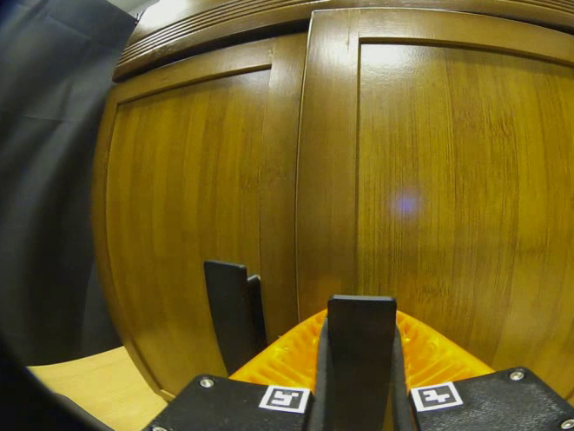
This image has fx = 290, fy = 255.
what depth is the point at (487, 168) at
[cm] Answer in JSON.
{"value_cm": 12.7}
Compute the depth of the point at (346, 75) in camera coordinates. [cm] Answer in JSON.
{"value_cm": 15.2}
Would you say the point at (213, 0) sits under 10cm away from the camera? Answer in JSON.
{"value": false}
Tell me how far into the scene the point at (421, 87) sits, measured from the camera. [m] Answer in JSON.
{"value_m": 0.137}
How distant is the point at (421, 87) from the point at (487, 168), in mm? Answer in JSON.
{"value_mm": 70}
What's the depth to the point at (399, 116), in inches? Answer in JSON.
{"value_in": 5.7}
